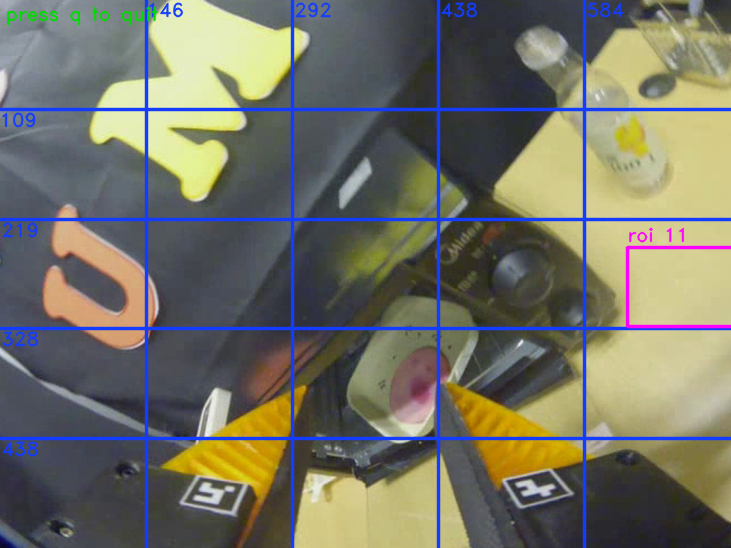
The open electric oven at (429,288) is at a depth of 0.184 meters.
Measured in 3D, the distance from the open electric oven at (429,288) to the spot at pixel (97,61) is 0.714 meters.
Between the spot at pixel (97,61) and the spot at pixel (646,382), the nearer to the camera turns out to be the spot at pixel (646,382).
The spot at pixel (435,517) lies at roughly 0.268 meters from the camera.
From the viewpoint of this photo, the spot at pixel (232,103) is 0.462 meters away.
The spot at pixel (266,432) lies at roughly 0.108 meters from the camera.
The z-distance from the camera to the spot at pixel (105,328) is 0.623 meters.
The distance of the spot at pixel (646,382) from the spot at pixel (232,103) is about 0.633 meters.
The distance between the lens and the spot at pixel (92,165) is 0.497 meters.
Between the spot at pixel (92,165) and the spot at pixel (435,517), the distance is 0.808 meters.
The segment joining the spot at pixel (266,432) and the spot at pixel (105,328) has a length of 0.750 meters.
